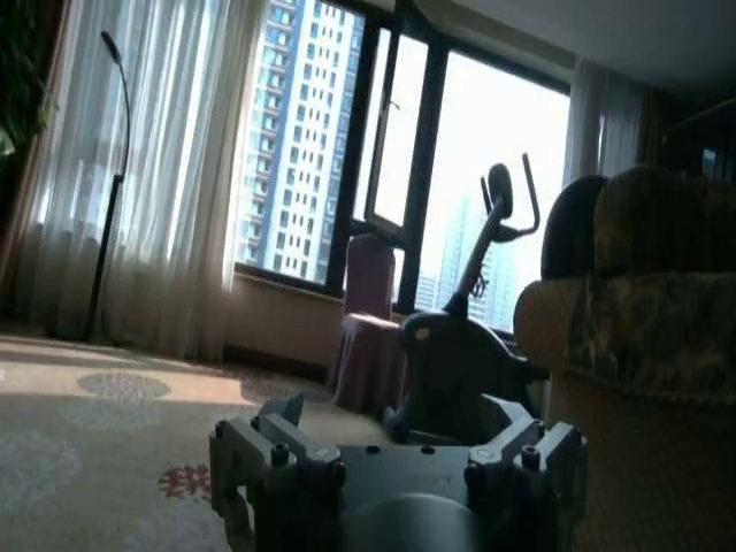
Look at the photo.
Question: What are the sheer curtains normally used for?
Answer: Softening daylight and giving privacy

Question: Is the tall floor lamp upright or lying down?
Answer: The floor lamp is standing upright.

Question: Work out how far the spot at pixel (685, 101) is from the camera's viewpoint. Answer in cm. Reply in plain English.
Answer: The depth of the spot at pixel (685, 101) is 302 cm.

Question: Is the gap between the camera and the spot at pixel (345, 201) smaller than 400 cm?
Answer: Yes.

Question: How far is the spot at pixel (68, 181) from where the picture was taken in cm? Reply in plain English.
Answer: The spot at pixel (68, 181) appears at a camera distance of 238 cm.

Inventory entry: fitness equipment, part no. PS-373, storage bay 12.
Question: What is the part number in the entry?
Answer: PS-373

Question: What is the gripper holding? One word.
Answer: Nothing

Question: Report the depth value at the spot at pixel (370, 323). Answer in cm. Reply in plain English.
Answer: The z-distance from the camera to the spot at pixel (370, 323) is 225 cm.

